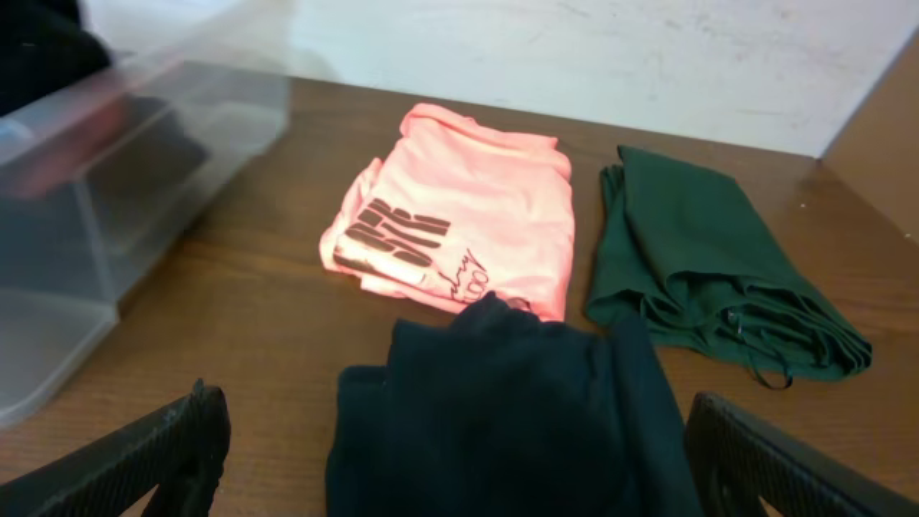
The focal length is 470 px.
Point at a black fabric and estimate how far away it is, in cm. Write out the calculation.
Pixel: (511, 421)
Opposite edges: (339, 405), (675, 405)
Size in pixels = 675 - 339 = 336 px
True size ≈ 17.6 cm
Depth = focal length * true size / size in pixels = 470 * 17.6 / 336 = 24.6 cm
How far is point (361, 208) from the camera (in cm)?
34.5
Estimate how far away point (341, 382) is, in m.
0.260
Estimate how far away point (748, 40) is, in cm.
54.8
